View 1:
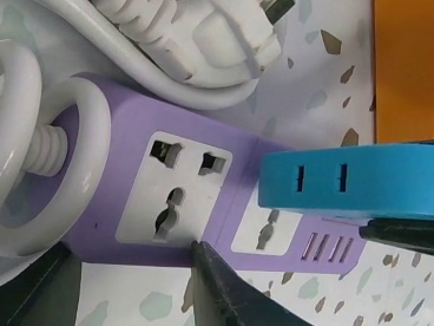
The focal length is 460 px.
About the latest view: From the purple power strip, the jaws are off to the left as seen in the photo.
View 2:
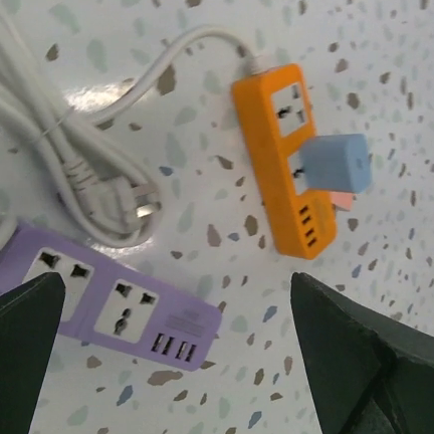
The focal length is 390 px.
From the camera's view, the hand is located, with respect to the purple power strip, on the right.
